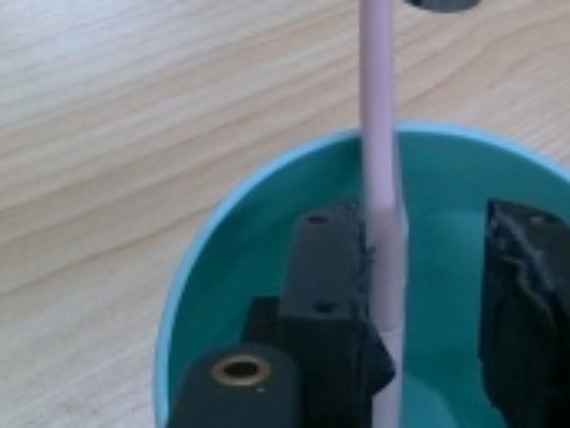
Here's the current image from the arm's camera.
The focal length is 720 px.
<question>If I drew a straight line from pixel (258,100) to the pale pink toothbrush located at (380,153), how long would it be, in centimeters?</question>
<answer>approx. 15.0 centimeters</answer>
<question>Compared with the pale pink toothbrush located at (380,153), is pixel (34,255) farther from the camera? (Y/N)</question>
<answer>Y</answer>
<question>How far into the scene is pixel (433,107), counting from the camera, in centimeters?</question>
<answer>approx. 25.7 centimeters</answer>
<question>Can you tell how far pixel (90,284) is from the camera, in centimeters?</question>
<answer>approx. 21.1 centimeters</answer>
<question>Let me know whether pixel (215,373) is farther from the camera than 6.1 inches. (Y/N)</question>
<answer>N</answer>
